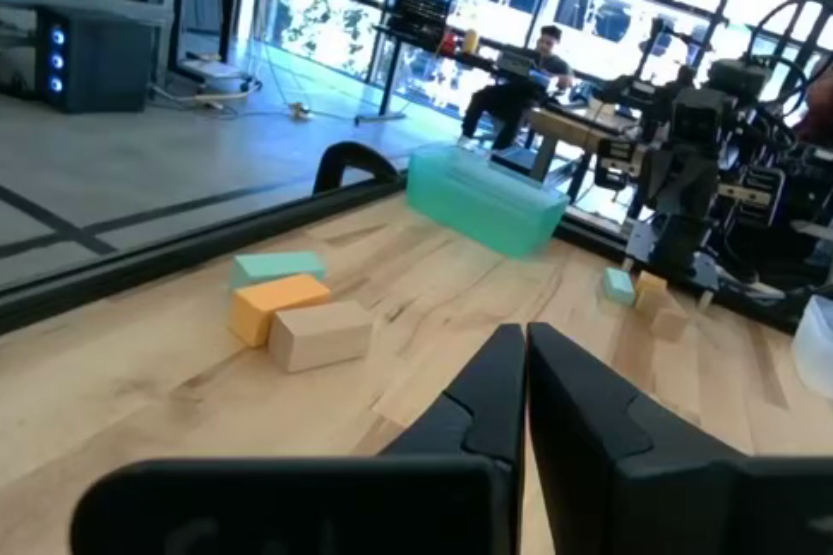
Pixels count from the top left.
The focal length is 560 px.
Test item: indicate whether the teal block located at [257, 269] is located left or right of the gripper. Left
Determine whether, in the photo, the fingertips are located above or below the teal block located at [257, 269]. Below
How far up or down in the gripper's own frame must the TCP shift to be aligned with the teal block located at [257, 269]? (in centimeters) Down: 9.2 centimetres
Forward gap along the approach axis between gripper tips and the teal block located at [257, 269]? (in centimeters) 27.2 centimetres
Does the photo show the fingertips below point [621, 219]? Yes
